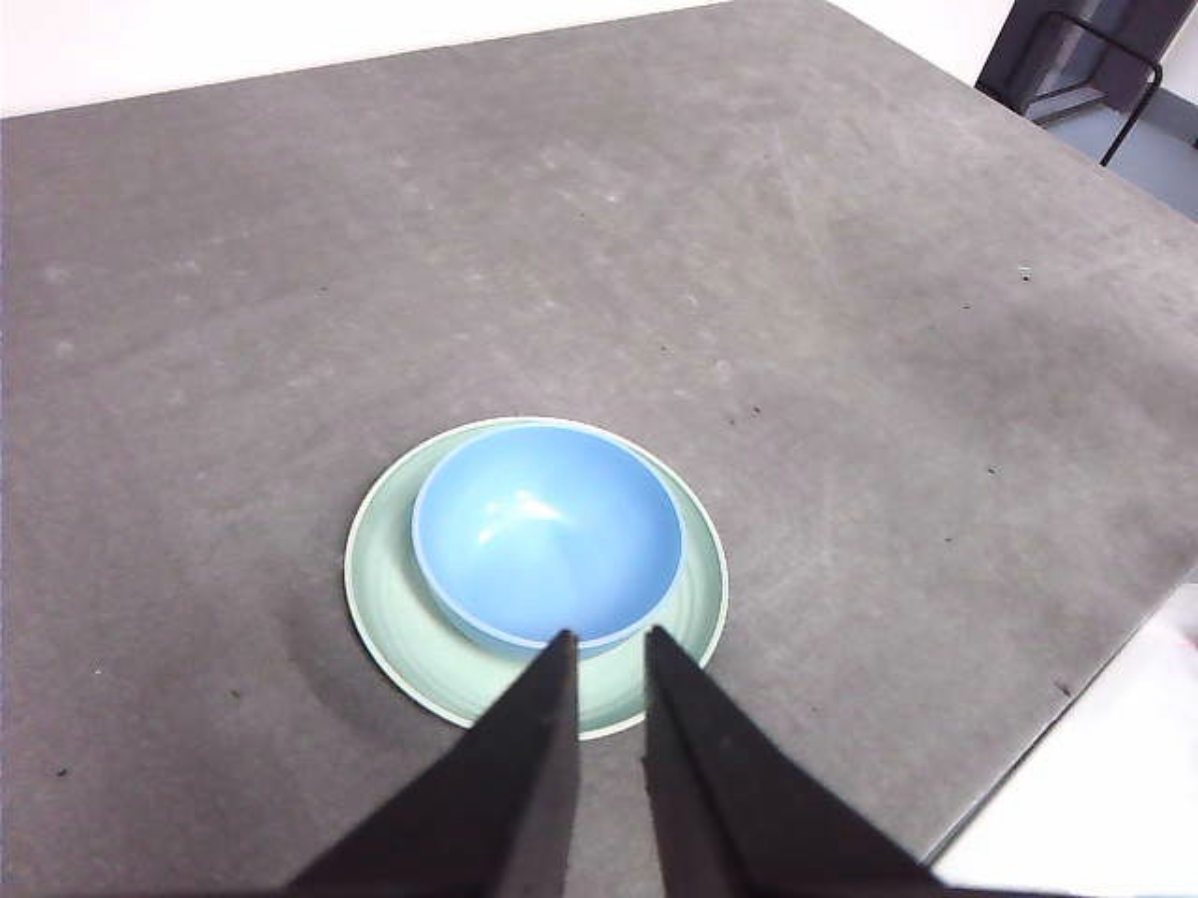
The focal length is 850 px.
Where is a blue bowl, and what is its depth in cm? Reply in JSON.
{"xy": [547, 532], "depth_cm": 48.9}
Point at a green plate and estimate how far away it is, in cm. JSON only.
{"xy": [452, 674], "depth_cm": 41.8}
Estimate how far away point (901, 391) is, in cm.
62.2
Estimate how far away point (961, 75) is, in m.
1.533
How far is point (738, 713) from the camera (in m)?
0.095
